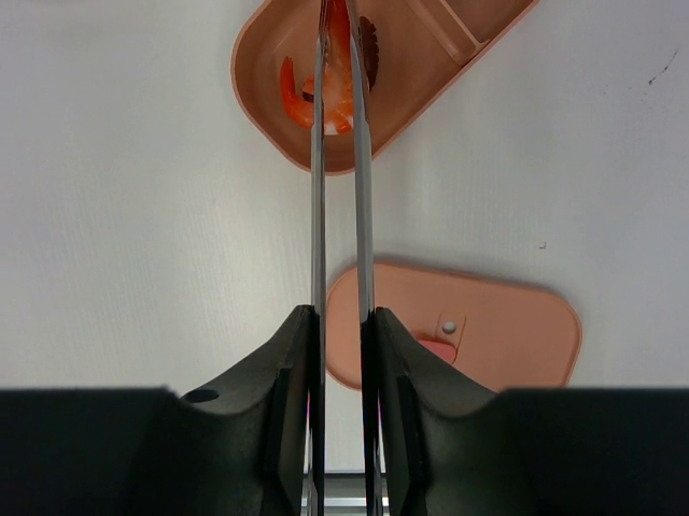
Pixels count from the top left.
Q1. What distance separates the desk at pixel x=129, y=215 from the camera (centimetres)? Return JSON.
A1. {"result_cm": 30.3}

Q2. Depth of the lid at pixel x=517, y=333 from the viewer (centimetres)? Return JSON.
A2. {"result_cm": 31.1}

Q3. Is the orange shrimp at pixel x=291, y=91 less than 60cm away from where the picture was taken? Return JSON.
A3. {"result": true}

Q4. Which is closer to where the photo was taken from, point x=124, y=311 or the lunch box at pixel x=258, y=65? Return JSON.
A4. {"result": "lunch box at pixel x=258, y=65"}

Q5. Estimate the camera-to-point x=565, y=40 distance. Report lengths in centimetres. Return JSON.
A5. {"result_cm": 25.9}

